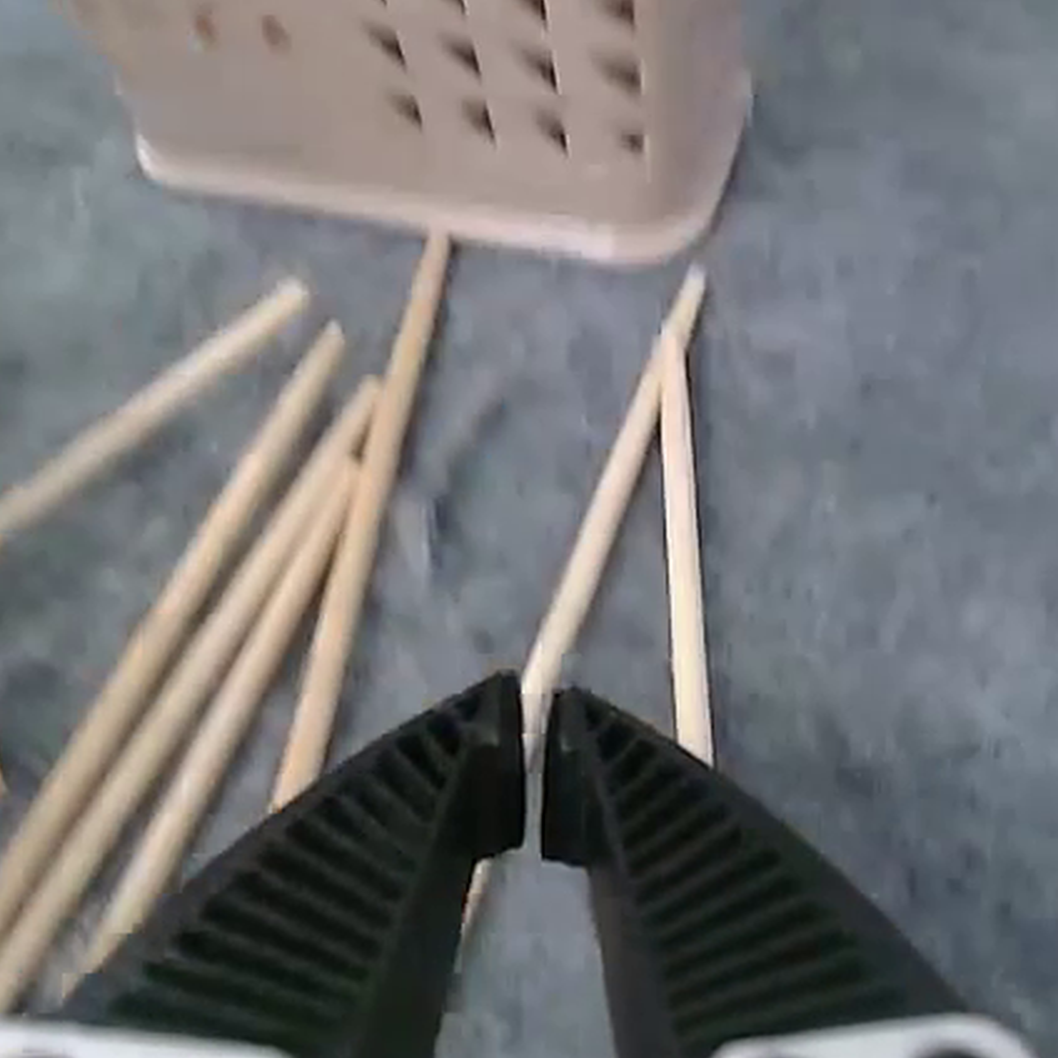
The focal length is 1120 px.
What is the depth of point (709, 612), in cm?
20.5
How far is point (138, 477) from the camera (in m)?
0.231
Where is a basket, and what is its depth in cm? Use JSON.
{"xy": [407, 43], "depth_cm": 21.9}
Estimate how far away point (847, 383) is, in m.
0.227
